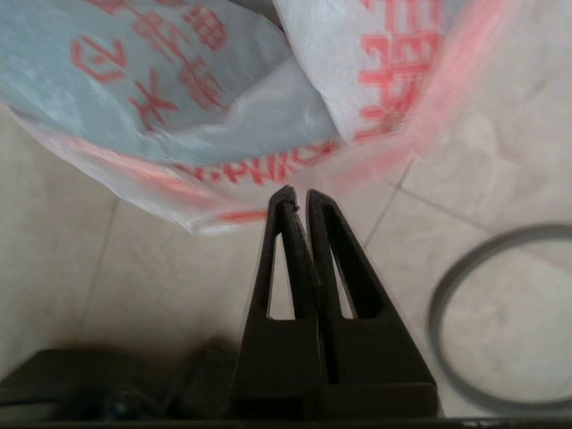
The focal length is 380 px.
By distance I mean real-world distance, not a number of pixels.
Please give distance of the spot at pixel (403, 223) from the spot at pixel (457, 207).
Around 0.061 metres.
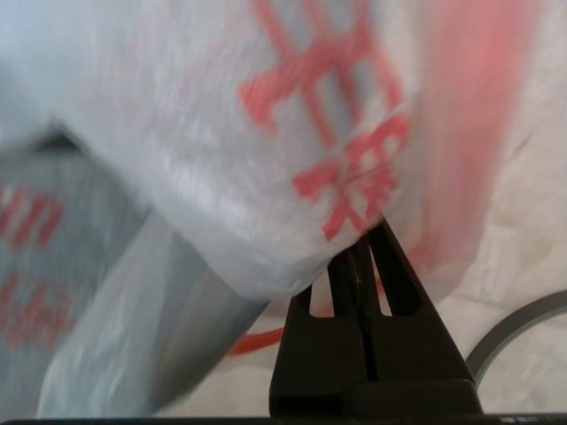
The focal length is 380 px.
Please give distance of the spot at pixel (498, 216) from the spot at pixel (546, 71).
Around 0.128 metres.
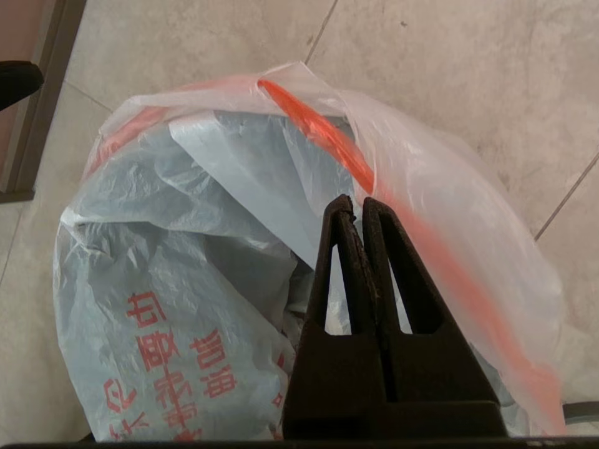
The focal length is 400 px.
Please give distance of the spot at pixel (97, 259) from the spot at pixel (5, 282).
Around 0.593 metres.
